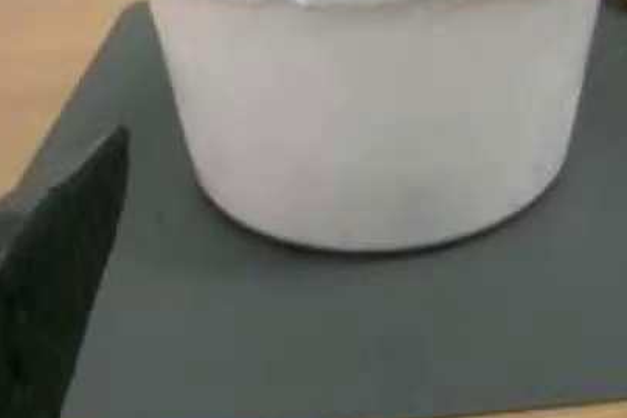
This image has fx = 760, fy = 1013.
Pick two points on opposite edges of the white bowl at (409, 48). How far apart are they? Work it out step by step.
True size ~ 18.0 cm
Edges: (166, 67), (593, 34)
Apparent size = sqrt((593 - 166)**2 + (67 - 34)**2) = 428 px
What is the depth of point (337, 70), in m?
0.28
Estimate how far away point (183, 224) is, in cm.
34.6
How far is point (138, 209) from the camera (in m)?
0.36
